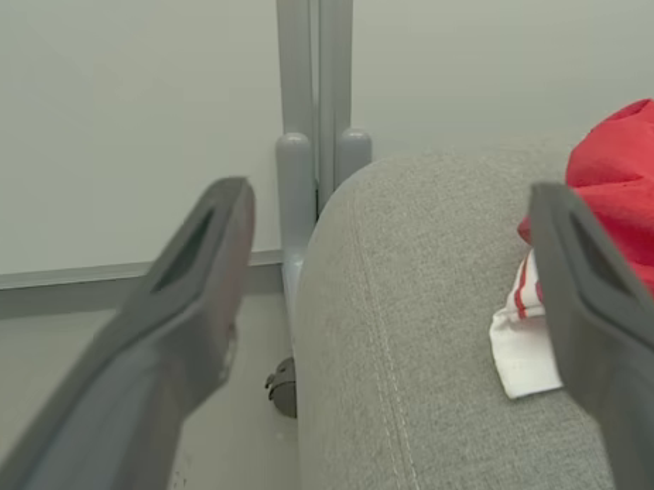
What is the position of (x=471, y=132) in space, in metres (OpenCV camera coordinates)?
(0.168, -0.132, 0.793)

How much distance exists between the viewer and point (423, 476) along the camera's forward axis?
300 mm

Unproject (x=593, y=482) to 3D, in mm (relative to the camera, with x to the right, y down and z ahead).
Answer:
(100, 88, 269)

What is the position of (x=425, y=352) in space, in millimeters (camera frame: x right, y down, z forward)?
(48, 51, 344)

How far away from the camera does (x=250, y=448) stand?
2.349 ft

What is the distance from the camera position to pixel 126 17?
678 millimetres

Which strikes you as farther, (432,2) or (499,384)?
(432,2)

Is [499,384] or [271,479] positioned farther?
[271,479]

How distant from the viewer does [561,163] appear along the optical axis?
1.492ft

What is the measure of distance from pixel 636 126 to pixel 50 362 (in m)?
0.696

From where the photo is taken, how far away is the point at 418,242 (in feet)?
1.351

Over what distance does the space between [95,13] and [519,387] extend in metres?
0.564

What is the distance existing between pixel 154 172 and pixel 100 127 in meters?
0.077

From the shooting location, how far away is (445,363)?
0.334 meters

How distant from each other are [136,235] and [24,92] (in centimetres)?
20.3

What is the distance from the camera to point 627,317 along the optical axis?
8.1 cm

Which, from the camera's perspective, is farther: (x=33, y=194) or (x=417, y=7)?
(x=33, y=194)

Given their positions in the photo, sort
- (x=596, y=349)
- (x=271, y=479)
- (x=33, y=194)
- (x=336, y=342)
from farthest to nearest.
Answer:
1. (x=33, y=194)
2. (x=271, y=479)
3. (x=336, y=342)
4. (x=596, y=349)

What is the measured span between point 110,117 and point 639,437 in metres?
0.731

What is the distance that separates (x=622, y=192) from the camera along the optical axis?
290 millimetres

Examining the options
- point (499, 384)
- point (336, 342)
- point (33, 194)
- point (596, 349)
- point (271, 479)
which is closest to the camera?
point (596, 349)

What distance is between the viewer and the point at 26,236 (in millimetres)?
803

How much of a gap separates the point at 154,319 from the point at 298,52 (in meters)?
0.671
